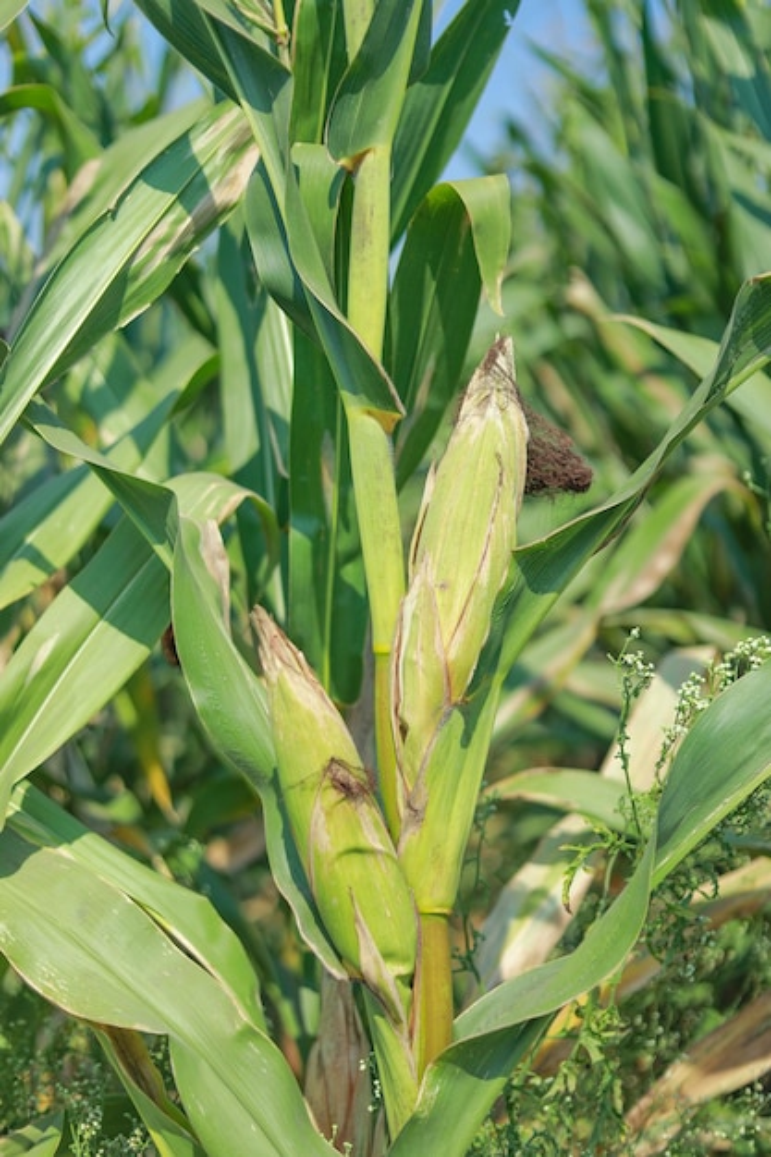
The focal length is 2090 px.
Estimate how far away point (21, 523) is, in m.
1.193
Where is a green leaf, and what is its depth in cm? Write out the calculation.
Pixel: (235, 714)
Opposite edges: (180, 522), (331, 973)
Span in the image = √((331 − 180)² + (973 − 522)²) = 476 px
Actual span ≈ 23.1 cm
Distance = focal length × actual span ÷ span in the image = 2090 × 23.1 ÷ 476 = 101.4 cm
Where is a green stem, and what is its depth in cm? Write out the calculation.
Pixel: (381, 579)
Opposite edges: (370, 416), (396, 838)
Span in the image = √((396 − 370)² + (838 − 416)²) = 423 px
Actual span ≈ 20.4 cm
Distance = focal length × actual span ÷ span in the image = 2090 × 20.4 ÷ 423 = 100.8 cm
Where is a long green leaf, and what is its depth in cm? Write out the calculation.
Pixel: (145, 893)
Opposite edges: (13, 791), (261, 1008)
Span in the image = √((261 − 13)² + (1008 − 791)²) = 330 px
Actual span ≈ 16.9 cm
Distance = focal length × actual span ÷ span in the image = 2090 × 16.9 ÷ 330 = 107.0 cm
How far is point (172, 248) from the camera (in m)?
1.111
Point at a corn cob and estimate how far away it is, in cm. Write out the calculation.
Pixel: (459, 557)
Opposite edges: (407, 790), (511, 342)
Span in the image = √((511 − 407)² + (790 − 342)²) = 460 px
Actual span ≈ 21.4 cm
Distance = focal length × actual span ÷ span in the image = 2090 × 21.4 ÷ 460 = 97.2 cm
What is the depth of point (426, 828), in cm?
98.1
